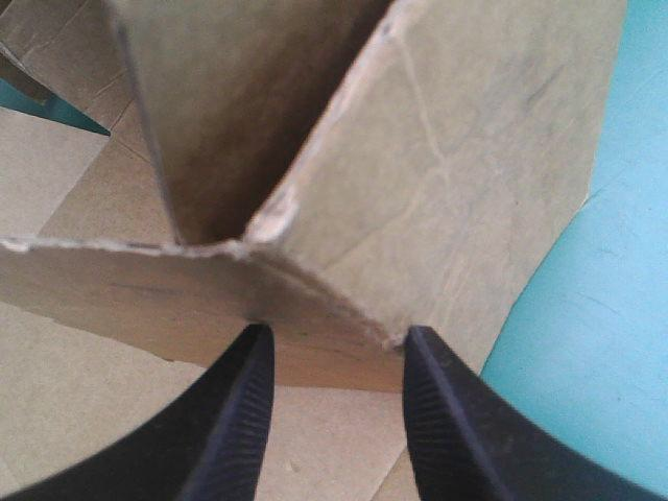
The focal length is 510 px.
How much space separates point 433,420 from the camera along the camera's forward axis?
0.305ft

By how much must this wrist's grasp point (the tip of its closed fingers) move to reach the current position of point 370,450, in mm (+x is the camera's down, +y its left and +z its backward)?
(64, -15, -100)

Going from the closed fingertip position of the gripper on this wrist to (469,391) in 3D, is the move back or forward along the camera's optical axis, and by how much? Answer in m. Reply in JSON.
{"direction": "back", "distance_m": 0.033}

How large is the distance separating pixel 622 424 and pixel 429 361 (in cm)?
13.9

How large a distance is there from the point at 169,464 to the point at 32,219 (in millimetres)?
339

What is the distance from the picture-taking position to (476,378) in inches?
3.69

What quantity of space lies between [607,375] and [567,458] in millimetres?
153

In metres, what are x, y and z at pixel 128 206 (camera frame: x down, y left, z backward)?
(-0.013, 0.127, -0.324)

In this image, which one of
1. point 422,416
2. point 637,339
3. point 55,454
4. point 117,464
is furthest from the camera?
point 55,454

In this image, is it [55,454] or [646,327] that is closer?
[646,327]

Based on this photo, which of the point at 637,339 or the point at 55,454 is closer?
the point at 637,339

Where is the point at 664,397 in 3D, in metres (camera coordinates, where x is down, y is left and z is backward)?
(0.063, -0.123, -0.193)

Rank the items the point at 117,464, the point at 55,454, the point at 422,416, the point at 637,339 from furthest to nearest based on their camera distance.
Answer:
the point at 55,454, the point at 637,339, the point at 422,416, the point at 117,464

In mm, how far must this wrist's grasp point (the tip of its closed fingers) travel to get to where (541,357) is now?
123

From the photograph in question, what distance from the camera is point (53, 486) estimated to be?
0.060 m

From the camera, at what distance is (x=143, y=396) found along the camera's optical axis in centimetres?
27.3

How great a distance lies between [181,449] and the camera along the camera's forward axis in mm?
70

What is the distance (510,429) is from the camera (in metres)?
0.078

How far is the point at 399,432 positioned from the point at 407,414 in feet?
0.382

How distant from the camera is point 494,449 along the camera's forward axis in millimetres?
72

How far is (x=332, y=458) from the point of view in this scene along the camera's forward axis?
0.227 meters

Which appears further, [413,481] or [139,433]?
[413,481]

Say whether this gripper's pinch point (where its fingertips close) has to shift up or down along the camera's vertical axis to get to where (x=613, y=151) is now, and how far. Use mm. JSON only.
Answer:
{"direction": "up", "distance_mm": 65}

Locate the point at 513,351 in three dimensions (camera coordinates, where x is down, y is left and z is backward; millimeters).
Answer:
(52, -75, -215)

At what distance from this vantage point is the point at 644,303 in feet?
0.671

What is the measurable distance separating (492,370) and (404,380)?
11.4 cm

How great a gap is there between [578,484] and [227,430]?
48 mm
